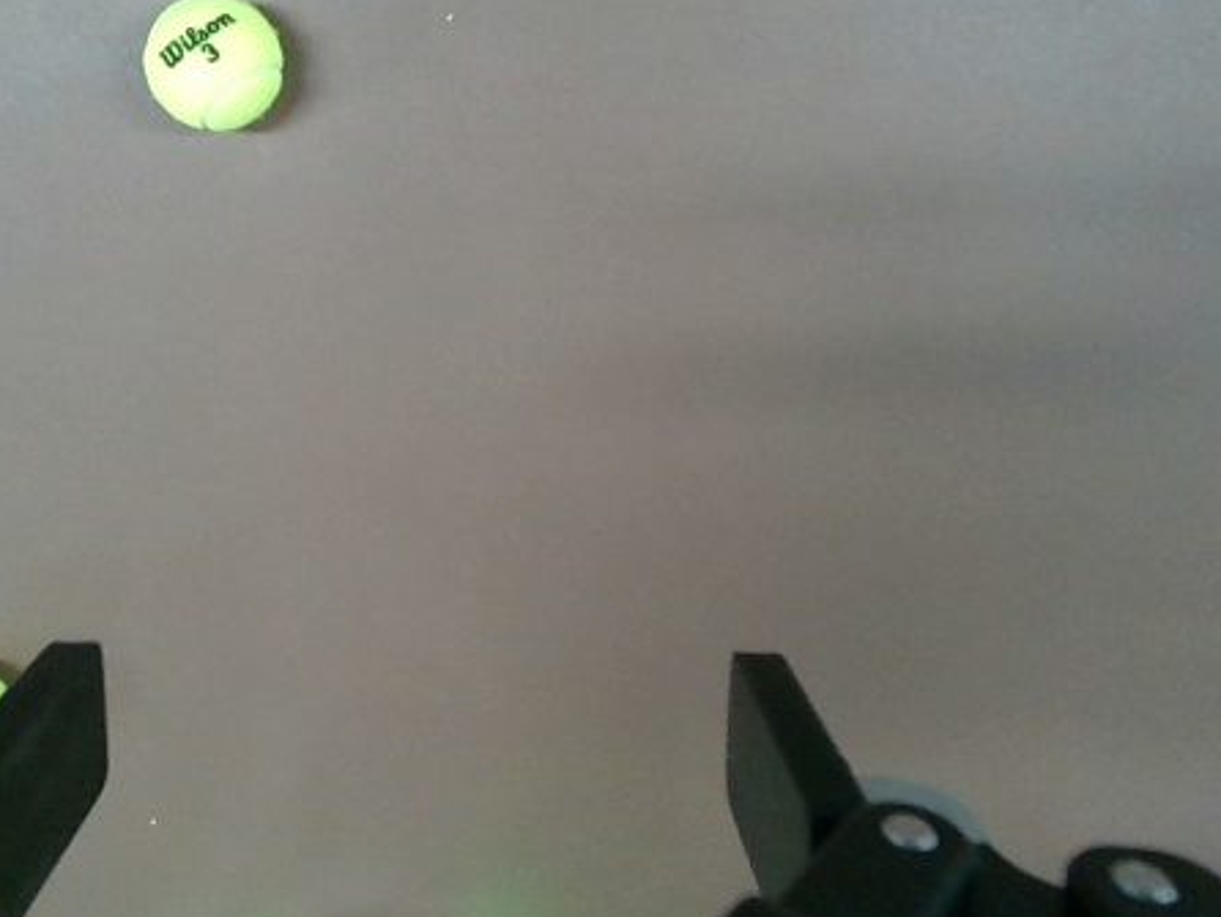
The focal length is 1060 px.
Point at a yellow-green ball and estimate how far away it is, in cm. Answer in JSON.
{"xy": [212, 58], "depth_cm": 52.0}
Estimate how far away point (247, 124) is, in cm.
55.3
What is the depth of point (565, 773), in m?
0.667
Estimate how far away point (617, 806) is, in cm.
67.2
